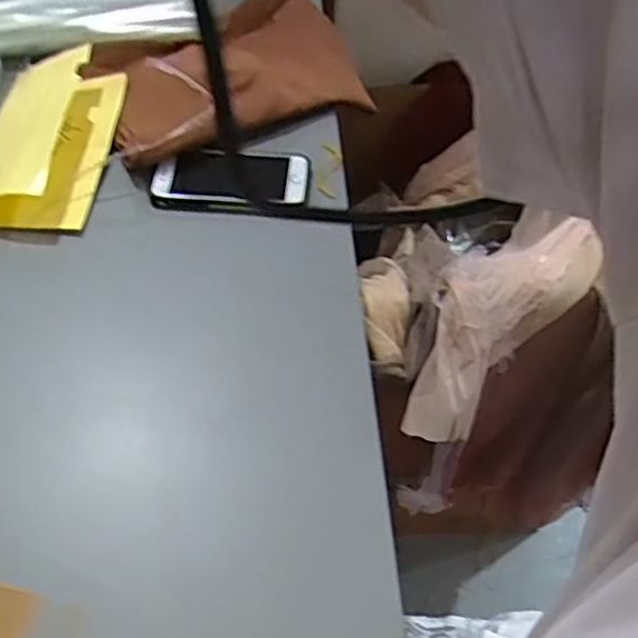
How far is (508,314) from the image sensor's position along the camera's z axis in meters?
0.730

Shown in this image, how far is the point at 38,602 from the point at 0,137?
18.19 inches

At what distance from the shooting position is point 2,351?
0.538 m

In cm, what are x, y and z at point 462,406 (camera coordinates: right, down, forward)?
(13.9, 8.9, 70.4)

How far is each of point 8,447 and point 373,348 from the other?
0.363 m

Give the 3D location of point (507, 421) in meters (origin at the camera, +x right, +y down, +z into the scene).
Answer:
(0.217, 0.123, 0.835)

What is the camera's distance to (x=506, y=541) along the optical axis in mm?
1146

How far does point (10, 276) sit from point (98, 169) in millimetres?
123

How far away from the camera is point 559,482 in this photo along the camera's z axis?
34.47 inches

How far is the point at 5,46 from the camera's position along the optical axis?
724mm

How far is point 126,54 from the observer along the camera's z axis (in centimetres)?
72.8

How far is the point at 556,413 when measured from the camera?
0.820 m

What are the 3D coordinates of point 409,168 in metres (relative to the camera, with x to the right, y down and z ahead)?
(0.115, -0.193, 0.982)

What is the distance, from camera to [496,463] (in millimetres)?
839

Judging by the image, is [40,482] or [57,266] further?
[57,266]

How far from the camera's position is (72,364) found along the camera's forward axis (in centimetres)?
55.0

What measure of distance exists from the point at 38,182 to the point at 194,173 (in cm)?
14.1

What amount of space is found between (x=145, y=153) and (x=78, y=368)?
20.2 cm

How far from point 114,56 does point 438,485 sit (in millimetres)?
648
